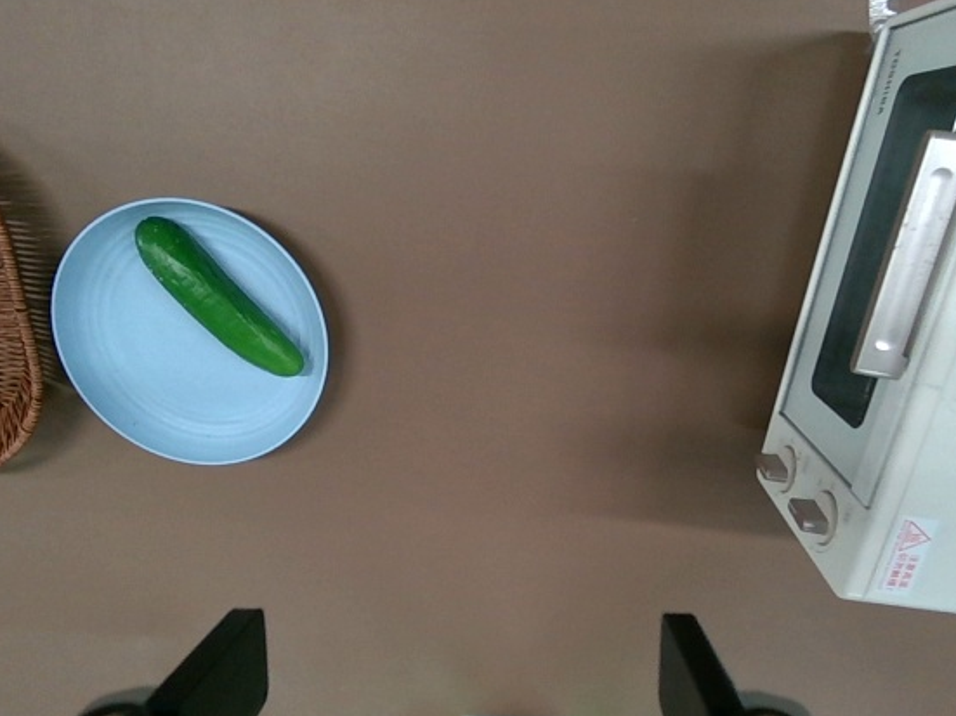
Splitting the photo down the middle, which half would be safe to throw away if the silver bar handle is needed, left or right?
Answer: Left.
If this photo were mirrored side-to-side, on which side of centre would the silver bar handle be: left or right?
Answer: Left.
